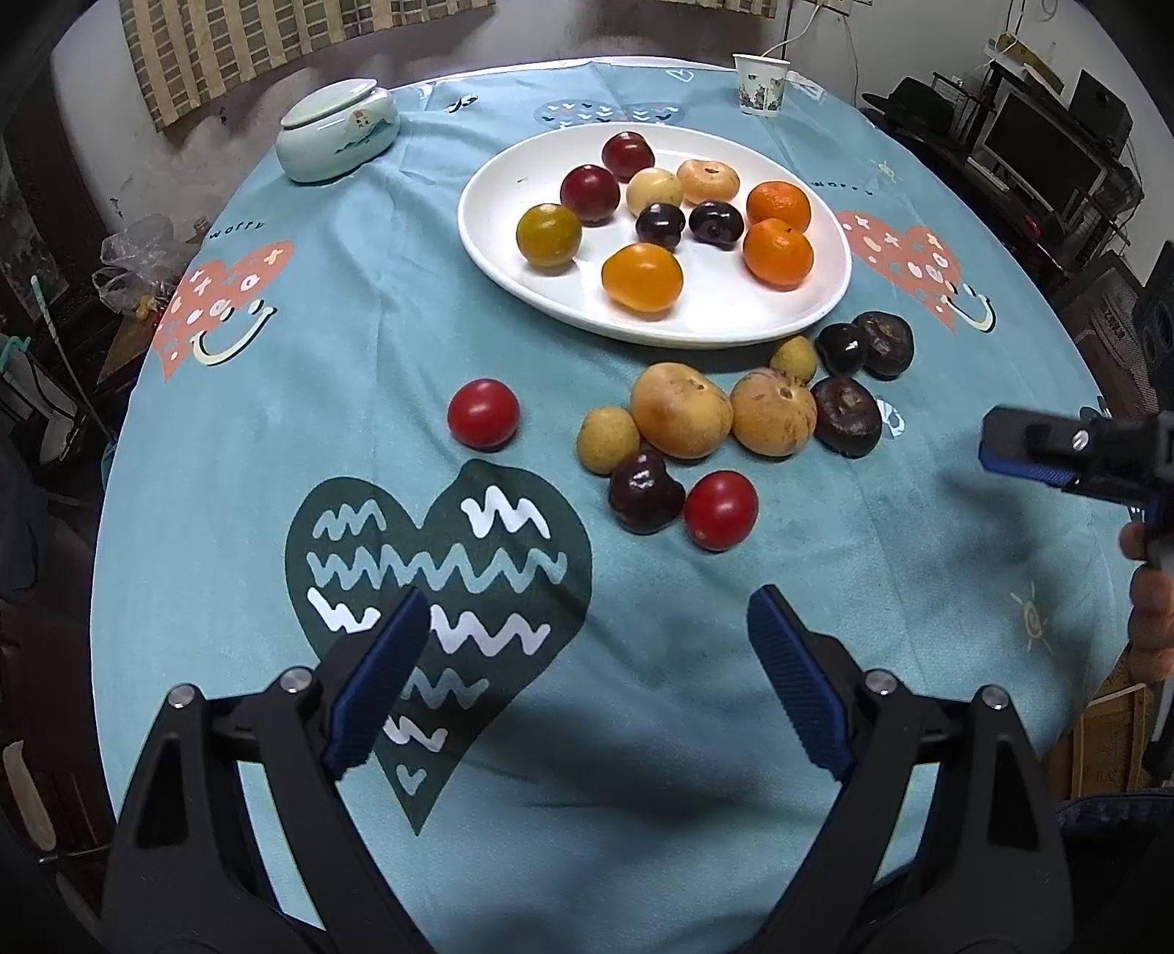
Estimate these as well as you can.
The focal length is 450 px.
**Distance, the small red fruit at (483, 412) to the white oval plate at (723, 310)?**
It comes to 147 mm.

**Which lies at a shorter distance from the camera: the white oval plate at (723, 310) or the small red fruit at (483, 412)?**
The closer one is the small red fruit.

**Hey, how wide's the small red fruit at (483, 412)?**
Somewhere near 31 mm.

